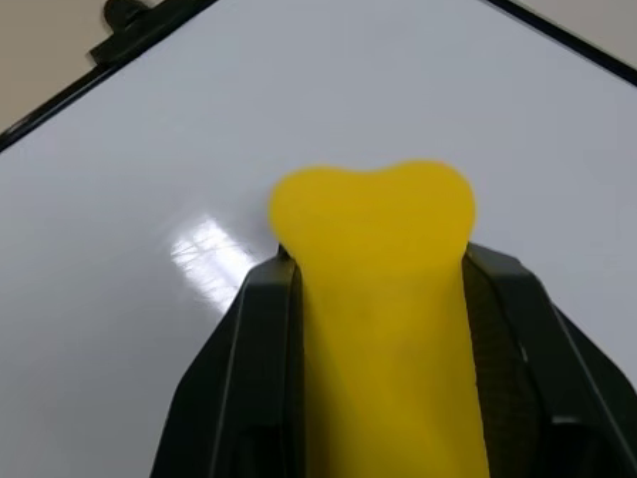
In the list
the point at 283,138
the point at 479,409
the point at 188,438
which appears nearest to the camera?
the point at 188,438

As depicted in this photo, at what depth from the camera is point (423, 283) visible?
0.095 metres

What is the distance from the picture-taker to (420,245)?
3.86 inches

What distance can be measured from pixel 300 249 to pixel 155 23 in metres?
0.093

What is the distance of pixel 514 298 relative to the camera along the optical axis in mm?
77

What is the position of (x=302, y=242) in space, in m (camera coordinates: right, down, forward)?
(-0.003, 0.001, 0.099)

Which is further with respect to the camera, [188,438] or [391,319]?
[391,319]

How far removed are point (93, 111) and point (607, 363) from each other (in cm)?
13.0

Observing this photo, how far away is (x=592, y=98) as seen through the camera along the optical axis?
0.143m

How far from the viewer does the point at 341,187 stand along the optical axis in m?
0.103

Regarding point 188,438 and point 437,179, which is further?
point 437,179

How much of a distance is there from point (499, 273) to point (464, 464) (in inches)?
1.13

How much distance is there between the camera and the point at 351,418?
8.7 cm

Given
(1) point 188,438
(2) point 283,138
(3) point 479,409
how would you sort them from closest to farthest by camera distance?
(1) point 188,438 < (3) point 479,409 < (2) point 283,138

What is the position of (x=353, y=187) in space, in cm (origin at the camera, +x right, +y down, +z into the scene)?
(0.6, -1.0, 10.3)

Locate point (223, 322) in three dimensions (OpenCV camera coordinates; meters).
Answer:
(-0.013, 0.011, 0.078)

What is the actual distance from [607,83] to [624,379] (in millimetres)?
103

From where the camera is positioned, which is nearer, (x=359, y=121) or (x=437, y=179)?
(x=437, y=179)

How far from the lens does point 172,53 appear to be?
153 mm

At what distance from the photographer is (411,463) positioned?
0.084 metres

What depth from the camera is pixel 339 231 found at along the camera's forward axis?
0.099m

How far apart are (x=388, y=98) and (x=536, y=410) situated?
10.6cm
